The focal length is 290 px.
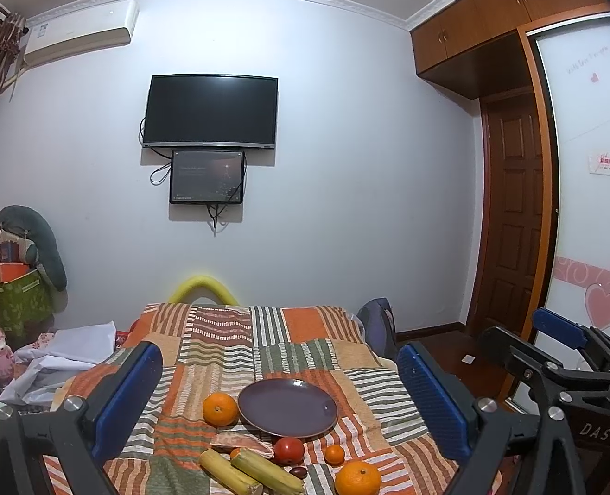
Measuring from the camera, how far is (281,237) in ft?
5.322

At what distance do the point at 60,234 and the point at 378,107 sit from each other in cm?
213.5

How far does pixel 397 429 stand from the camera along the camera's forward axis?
438 mm

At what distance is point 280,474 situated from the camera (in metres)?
0.289

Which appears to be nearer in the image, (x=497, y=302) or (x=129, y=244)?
(x=129, y=244)

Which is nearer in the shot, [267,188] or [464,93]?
[267,188]

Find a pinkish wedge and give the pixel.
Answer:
[241, 443]

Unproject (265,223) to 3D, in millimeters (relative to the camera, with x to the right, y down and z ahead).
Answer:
(-221, -133, 1585)

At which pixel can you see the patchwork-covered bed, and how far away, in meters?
(316, 335), 0.779 meters

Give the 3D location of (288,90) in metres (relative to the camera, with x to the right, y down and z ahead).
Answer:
(-0.083, -0.933, 1.506)

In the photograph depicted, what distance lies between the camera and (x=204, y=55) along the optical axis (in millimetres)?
1326

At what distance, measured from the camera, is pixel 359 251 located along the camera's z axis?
5.857ft

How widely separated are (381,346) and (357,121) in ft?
4.526

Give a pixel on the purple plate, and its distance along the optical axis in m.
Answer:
[288,408], 0.488 m

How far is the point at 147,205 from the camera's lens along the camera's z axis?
4.496ft

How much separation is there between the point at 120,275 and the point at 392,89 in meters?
2.108

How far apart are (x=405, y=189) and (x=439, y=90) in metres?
0.938

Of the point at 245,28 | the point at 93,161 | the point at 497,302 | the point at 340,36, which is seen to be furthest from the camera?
the point at 497,302

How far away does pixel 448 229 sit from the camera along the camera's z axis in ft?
6.549

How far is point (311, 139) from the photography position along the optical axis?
1590 mm

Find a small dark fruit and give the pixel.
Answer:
(299, 472)
